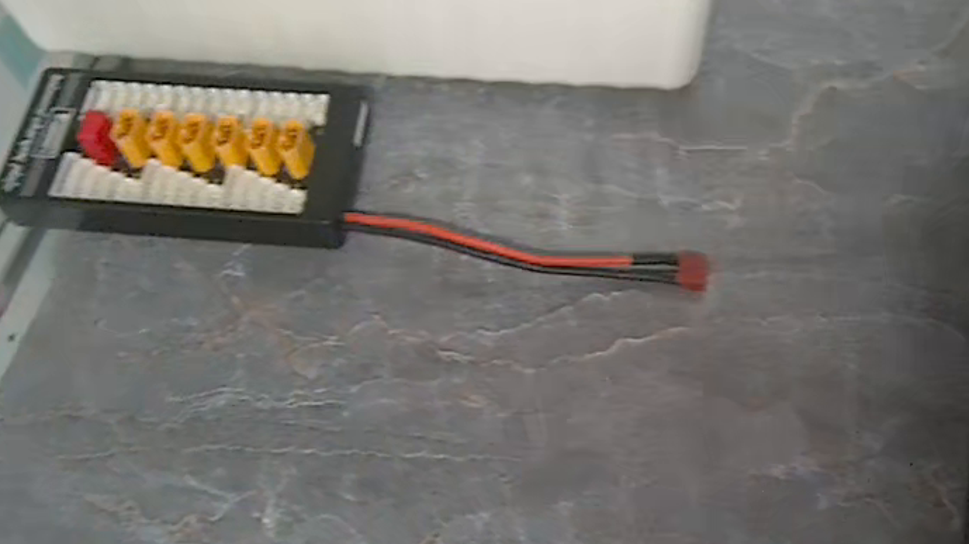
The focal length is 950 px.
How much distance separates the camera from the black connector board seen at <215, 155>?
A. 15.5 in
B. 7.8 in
A.
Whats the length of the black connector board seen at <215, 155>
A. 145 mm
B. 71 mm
A.
